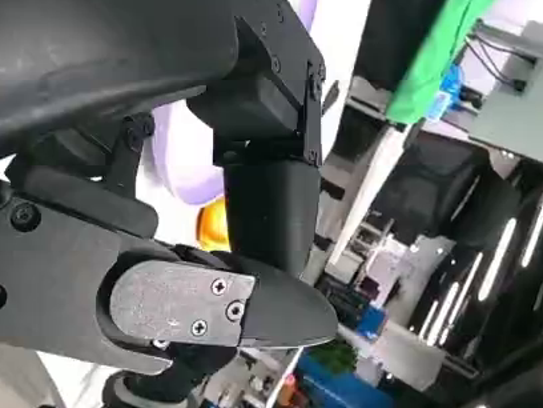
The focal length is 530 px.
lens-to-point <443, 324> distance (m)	5.14
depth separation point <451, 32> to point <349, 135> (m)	0.65
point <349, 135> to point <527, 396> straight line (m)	3.24
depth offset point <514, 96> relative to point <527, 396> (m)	-2.41
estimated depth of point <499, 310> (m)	4.81
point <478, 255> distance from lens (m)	5.06
